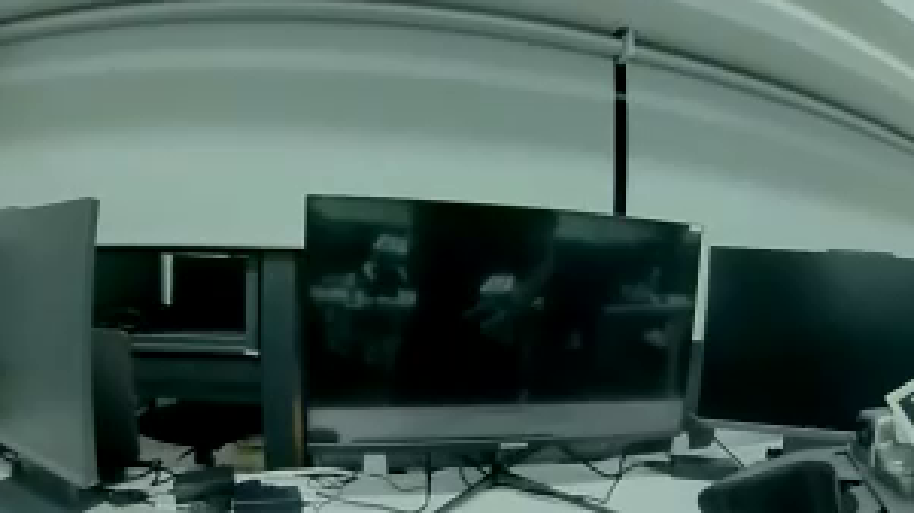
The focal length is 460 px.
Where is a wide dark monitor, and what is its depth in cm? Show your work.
Position in the image: (457, 323)
Opposite edges: (495, 445), (503, 208)
Span in the image = sqrt((503 - 495)^2 + (445 - 208)^2) = 237 px
Physical span: about 35.4 cm
Distance from the camera = focal length * physical span / span in the image = 460 * 35.4 / 237 = 68.7 cm
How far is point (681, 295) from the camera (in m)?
0.72
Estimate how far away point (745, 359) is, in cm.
73.3
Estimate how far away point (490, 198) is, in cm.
108.1
